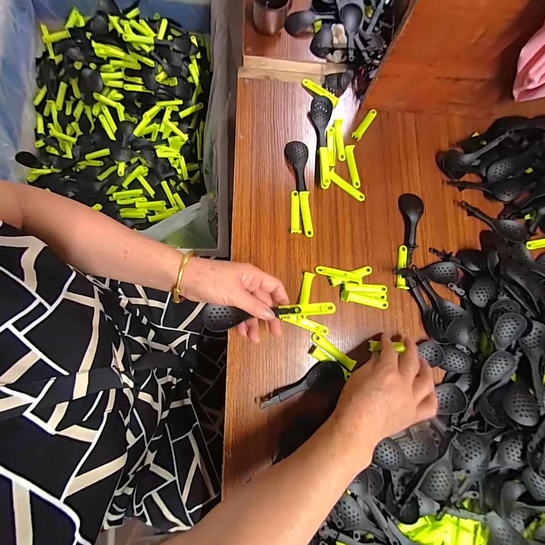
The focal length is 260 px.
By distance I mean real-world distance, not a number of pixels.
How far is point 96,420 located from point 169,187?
2.274 ft

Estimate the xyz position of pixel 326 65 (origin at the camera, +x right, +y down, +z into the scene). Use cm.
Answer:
(10.2, -39.4, 50.9)

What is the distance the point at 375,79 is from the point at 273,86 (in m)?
0.178

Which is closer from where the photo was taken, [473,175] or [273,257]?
[273,257]

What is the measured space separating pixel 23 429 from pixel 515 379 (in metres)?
0.593

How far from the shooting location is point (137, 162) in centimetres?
74.8

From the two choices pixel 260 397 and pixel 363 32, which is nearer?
pixel 260 397

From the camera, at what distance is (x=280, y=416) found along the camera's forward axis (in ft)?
1.257

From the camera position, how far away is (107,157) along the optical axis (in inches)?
28.65

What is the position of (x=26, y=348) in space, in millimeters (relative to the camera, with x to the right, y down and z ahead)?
(-185, 58, 196)

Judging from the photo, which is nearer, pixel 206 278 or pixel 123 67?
pixel 206 278

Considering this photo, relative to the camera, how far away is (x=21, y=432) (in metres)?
0.177

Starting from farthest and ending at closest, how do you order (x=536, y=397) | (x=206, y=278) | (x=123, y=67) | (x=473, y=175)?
(x=123, y=67) → (x=473, y=175) → (x=536, y=397) → (x=206, y=278)

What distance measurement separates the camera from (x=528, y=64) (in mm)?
398

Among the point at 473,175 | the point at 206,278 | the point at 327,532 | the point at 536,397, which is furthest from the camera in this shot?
the point at 473,175

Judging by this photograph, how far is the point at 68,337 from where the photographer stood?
0.730 ft

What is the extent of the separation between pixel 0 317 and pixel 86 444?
0.118 m

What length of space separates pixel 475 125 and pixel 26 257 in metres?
0.755

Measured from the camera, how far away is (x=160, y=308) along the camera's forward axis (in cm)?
45.9

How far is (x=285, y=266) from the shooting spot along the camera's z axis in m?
0.427

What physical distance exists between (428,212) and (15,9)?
1194mm

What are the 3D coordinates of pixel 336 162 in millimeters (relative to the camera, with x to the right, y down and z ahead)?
(114, -196, 473)

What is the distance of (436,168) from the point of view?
0.500 meters
